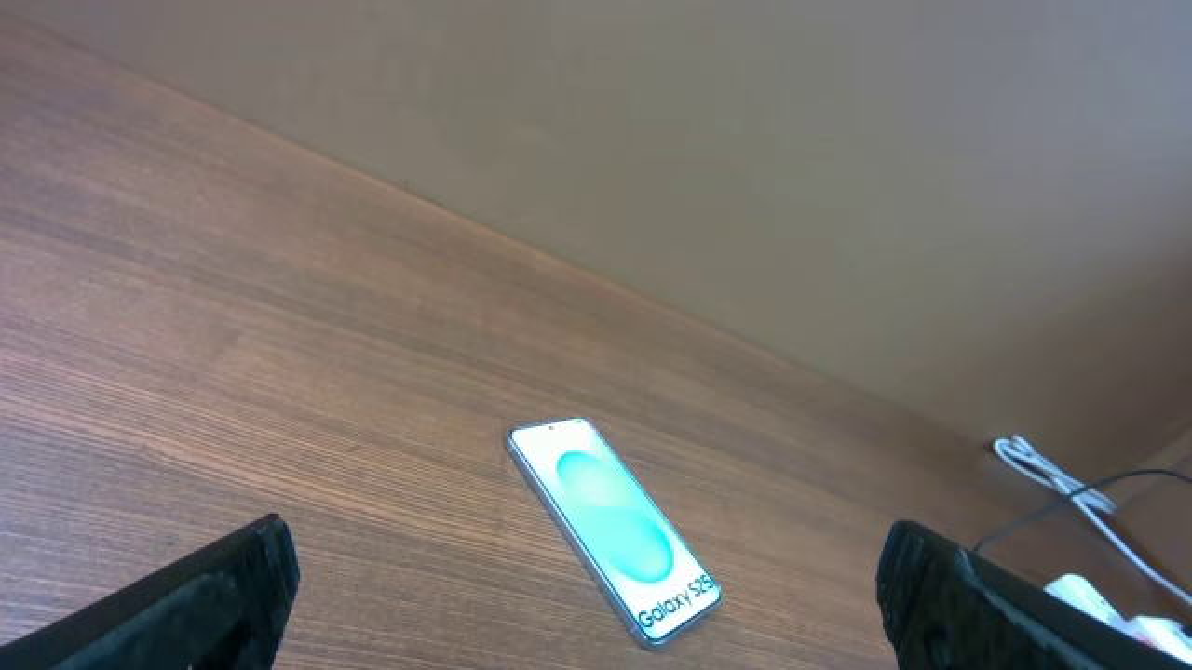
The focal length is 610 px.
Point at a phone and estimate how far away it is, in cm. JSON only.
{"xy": [656, 583], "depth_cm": 32.6}
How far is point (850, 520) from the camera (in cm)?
49.8
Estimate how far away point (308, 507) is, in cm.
27.2
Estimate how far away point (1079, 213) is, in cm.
64.6
